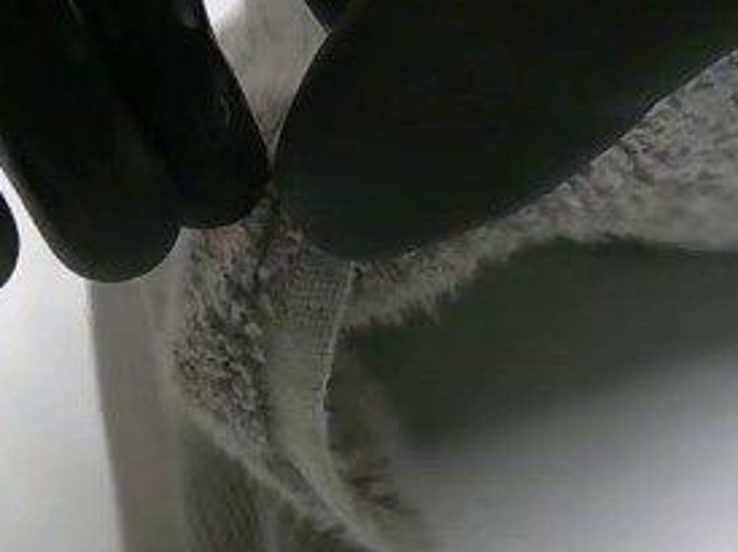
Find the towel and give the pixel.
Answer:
(308, 394)

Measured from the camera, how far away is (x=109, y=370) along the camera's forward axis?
42.1 centimetres

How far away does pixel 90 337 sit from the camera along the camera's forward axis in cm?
43.7

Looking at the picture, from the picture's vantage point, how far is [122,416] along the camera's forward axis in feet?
1.331

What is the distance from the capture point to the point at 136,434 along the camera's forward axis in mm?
398

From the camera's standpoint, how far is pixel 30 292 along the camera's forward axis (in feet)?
1.497

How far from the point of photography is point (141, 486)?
1.254 ft
